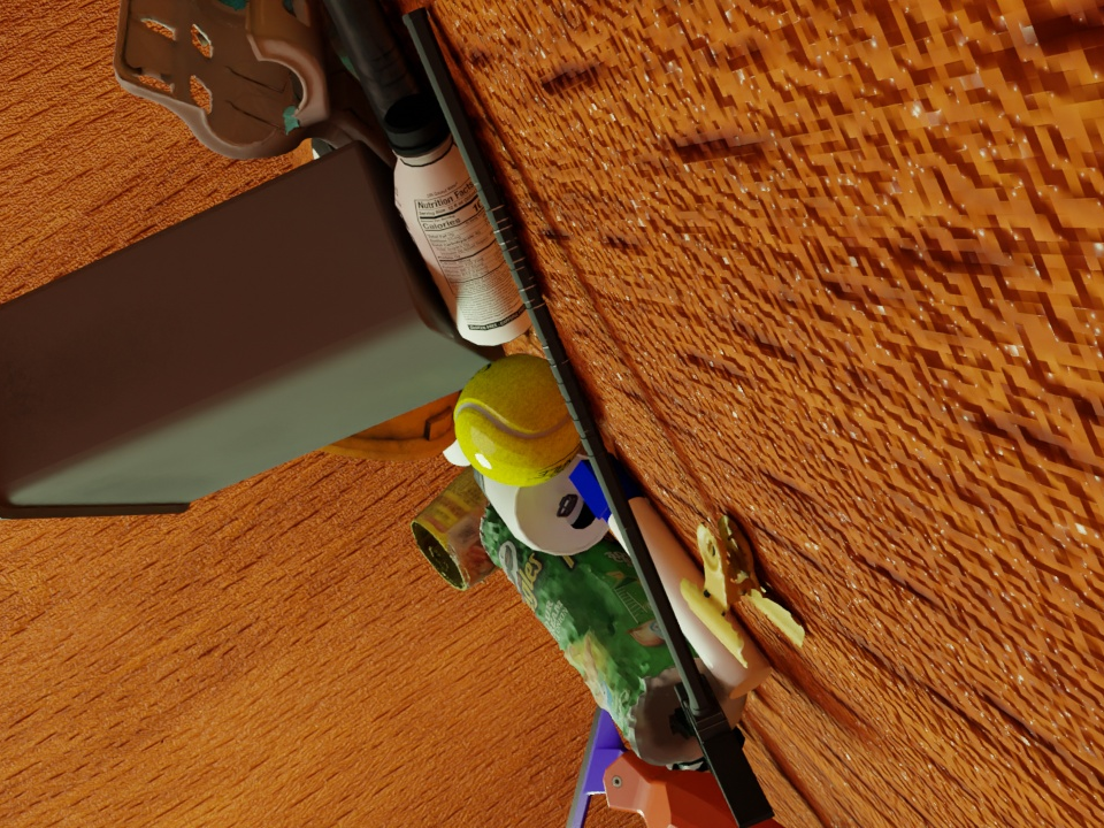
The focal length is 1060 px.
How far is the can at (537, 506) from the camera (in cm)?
60.7
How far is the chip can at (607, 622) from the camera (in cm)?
63.3
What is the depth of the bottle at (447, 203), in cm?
43.5
